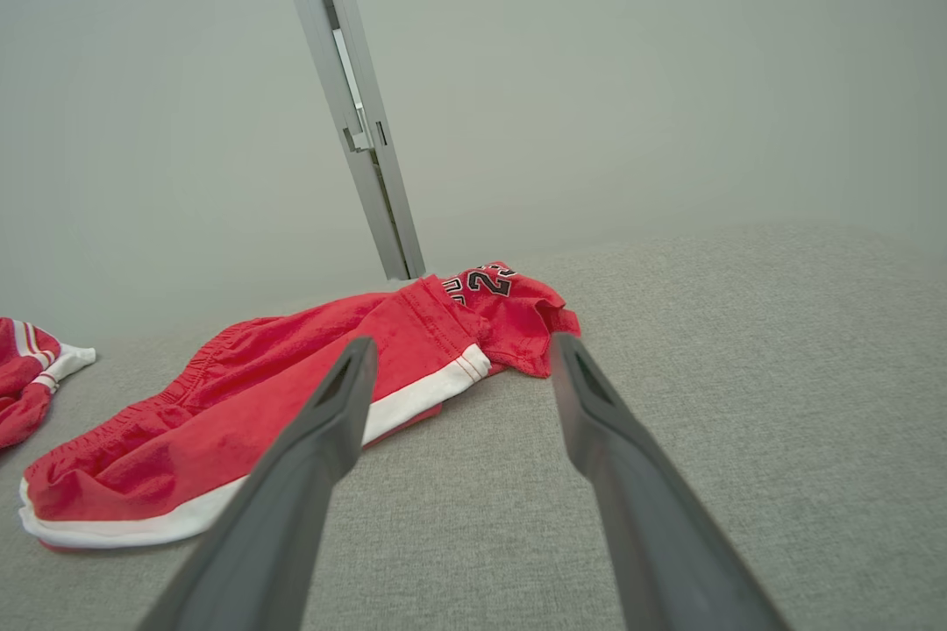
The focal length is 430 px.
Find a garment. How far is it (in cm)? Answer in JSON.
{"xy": [133, 487], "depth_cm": 24.3}
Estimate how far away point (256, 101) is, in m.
0.663
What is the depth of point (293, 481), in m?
0.070
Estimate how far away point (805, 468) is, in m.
0.198
